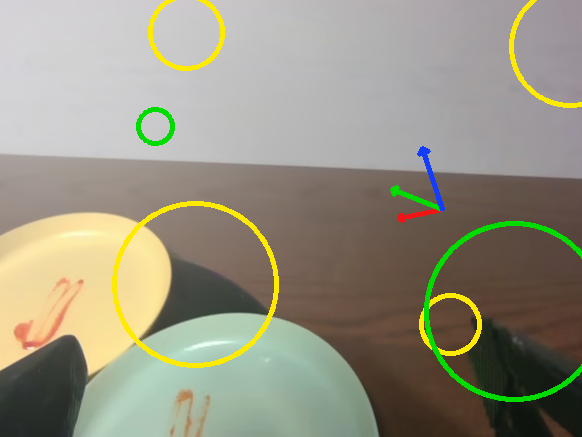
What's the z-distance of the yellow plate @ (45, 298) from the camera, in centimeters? 31 centimetres.
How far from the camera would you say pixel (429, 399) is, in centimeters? 27 centimetres.
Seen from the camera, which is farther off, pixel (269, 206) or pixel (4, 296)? Pixel (269, 206).
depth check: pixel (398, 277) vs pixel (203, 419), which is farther Pixel (398, 277).
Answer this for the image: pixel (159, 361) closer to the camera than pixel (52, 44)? Yes.
